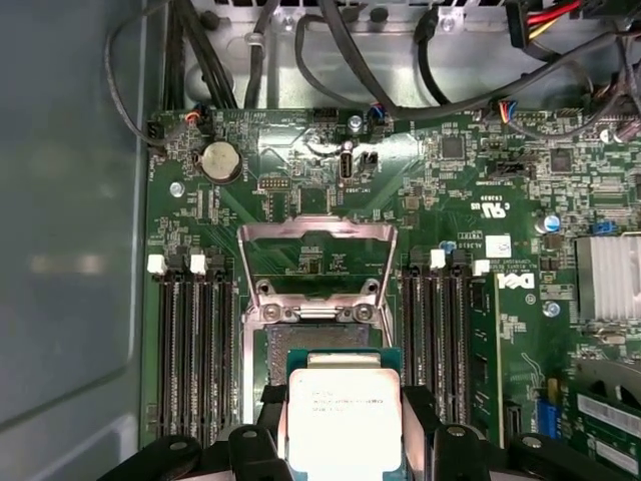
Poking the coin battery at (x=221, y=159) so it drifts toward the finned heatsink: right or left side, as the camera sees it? left
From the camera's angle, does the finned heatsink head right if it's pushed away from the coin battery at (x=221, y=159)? yes
